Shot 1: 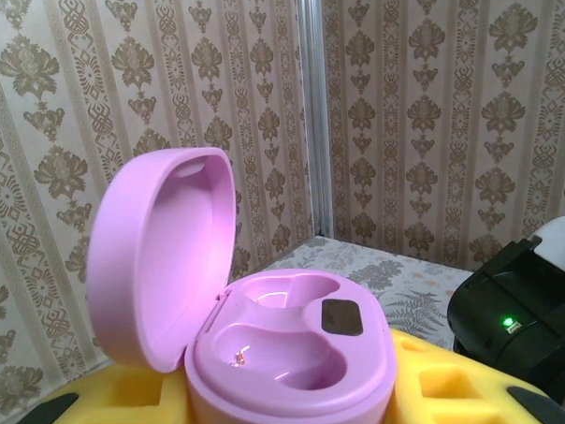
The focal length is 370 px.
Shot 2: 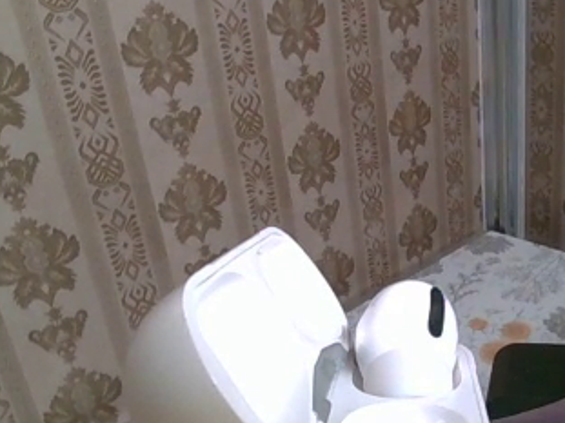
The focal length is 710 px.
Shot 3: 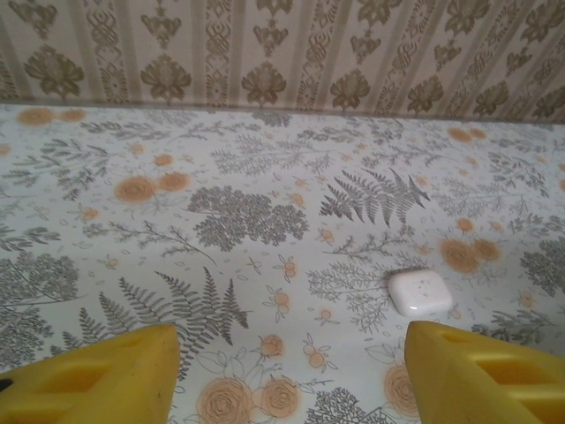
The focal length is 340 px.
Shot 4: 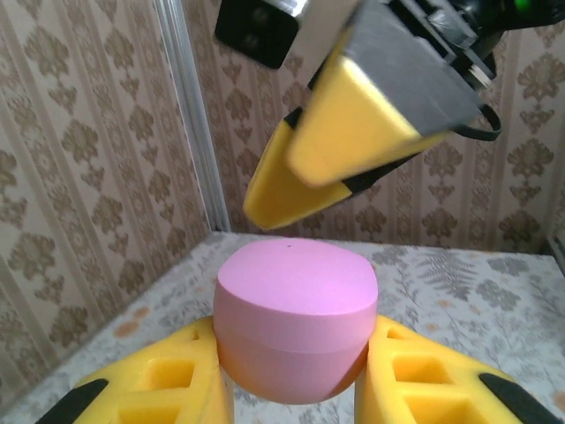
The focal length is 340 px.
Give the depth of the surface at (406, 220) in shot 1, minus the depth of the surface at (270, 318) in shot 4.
76.4 cm

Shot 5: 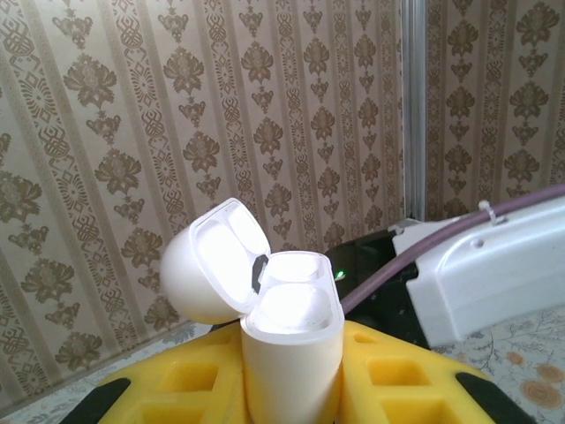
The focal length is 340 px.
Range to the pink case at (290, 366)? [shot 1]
7.0 cm

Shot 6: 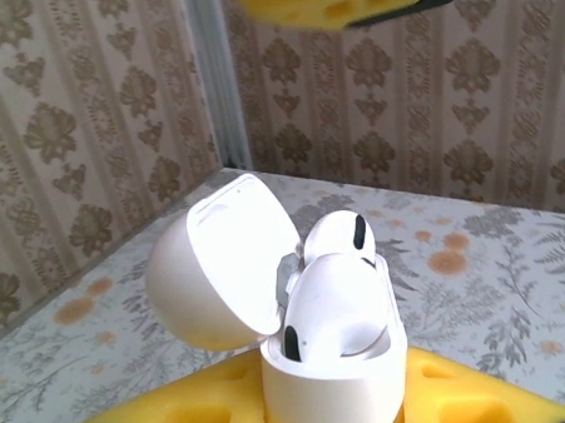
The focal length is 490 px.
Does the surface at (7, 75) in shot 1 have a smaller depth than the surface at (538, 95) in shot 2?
Yes

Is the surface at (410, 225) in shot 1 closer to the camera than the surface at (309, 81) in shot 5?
No

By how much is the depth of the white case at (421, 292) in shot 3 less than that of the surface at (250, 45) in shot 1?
40.2 cm

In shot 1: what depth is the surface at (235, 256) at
78.0 cm

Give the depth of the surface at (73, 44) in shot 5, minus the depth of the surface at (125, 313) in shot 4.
-13.1 cm

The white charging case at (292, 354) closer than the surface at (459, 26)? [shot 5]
Yes

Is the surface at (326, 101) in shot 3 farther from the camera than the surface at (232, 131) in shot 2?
No

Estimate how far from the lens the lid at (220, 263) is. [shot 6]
6.7 cm

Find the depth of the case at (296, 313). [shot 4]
6.6 cm

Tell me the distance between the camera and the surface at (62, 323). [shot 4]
55.3 cm

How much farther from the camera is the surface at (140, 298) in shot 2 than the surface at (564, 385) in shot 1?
47.5 cm

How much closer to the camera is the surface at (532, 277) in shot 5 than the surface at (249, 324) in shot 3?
11.7 cm

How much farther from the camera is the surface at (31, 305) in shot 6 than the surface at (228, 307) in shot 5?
53.9 cm

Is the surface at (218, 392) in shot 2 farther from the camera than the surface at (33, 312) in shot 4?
No

